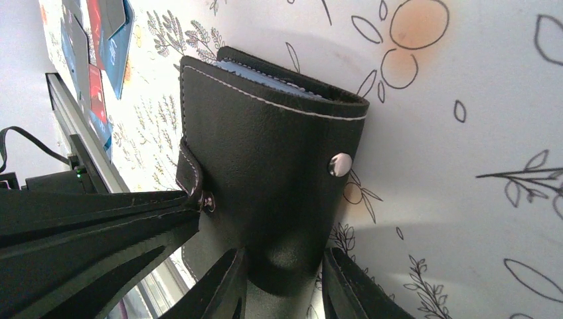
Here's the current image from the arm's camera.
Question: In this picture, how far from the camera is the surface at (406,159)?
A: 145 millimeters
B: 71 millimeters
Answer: B

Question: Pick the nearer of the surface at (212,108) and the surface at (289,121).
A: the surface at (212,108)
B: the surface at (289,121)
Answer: B

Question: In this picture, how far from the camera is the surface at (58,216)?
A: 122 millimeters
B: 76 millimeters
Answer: B

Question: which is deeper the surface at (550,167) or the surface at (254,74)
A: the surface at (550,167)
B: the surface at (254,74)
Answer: B

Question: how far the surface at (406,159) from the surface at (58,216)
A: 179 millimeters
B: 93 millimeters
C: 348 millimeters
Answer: B

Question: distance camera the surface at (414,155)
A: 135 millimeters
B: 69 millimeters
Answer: B

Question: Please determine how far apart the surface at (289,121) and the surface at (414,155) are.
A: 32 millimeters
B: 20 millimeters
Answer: A

